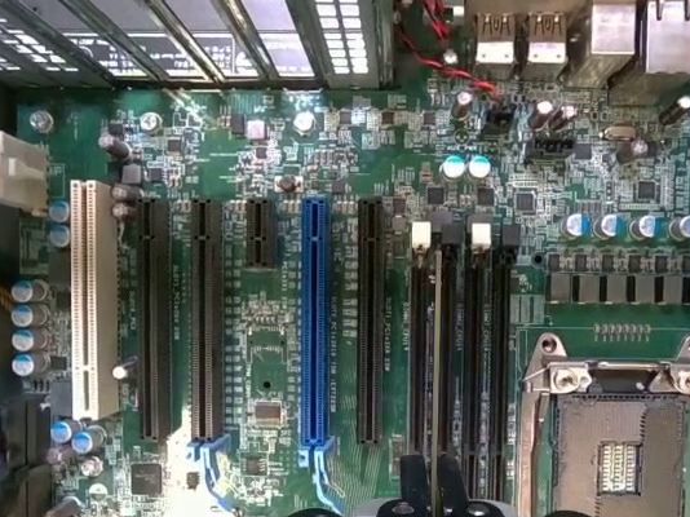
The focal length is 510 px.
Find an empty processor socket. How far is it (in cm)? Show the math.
Location: (616, 454)
Edges: (556, 461), (683, 468)
Apparent span = sqrt((683 - 556)^2 + (468 - 461)^2) = 127 px
Real span ≈ 4.9 cm
Distance = focal length * real span / apparent span = 510 * 4.9 / 127 = 19.7 cm
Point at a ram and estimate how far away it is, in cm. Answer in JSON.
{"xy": [436, 349], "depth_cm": 18.4}
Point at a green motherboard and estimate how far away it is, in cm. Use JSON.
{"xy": [277, 155], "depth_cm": 19.2}
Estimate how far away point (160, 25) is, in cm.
15.0
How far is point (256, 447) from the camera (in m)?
0.197
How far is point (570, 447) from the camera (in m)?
0.193
